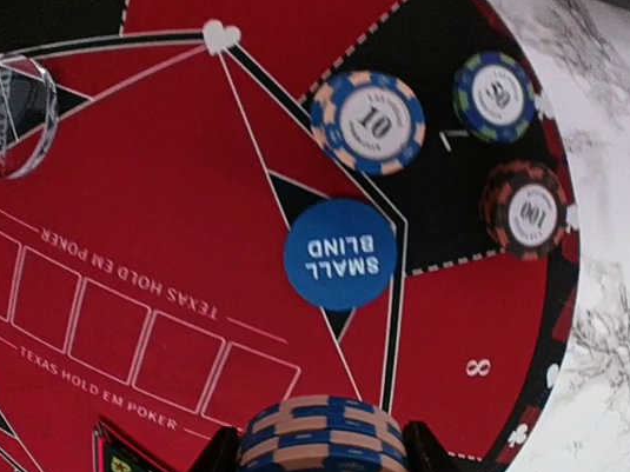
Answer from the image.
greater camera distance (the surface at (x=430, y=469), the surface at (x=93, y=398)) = surface at (x=93, y=398)
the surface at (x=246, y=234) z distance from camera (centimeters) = 17
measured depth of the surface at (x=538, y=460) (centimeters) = 21
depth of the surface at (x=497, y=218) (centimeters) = 16
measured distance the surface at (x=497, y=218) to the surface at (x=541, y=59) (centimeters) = 9
